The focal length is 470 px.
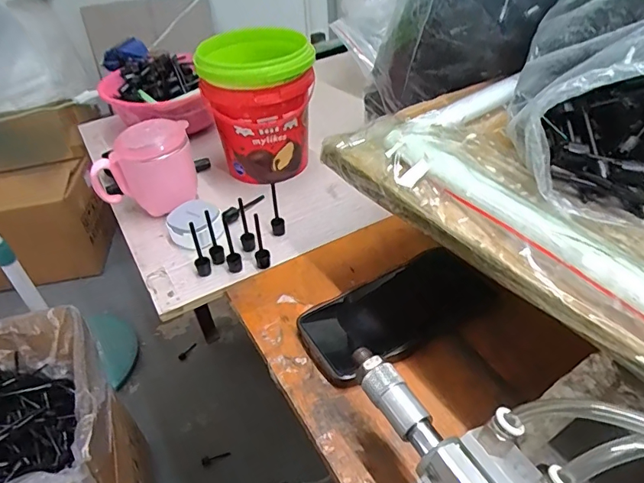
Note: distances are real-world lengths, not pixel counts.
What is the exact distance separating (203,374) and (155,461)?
247mm

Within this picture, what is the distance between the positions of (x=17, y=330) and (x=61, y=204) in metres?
0.685

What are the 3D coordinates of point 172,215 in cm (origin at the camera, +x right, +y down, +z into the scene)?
(-16.7, -2.8, 52.0)

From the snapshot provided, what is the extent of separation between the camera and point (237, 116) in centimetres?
53.2

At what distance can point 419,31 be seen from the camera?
0.450 metres

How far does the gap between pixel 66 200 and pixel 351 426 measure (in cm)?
132.5

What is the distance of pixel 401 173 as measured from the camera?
0.338 m

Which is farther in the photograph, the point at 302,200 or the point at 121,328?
the point at 121,328

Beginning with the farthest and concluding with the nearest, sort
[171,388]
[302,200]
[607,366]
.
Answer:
[171,388] > [302,200] > [607,366]

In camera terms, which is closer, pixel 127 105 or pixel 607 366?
pixel 607 366

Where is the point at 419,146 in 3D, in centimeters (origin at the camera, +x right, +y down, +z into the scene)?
(7.0, -6.9, 34.2)

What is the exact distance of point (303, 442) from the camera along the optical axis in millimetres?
1059

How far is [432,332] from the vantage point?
15.26 inches

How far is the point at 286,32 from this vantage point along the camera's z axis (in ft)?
1.915

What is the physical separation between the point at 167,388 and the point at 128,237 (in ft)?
2.681

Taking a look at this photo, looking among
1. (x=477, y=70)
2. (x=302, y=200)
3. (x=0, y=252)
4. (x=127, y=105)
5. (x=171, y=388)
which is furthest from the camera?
(x=171, y=388)

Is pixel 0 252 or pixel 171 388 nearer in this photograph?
pixel 0 252

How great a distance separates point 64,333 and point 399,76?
707 millimetres

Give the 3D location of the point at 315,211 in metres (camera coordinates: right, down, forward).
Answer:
(-0.008, -0.035, 0.552)

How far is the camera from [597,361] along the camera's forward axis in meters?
0.303

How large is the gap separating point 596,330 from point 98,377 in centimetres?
68.9

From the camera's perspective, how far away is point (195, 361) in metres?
1.291

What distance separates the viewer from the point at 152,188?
560 millimetres
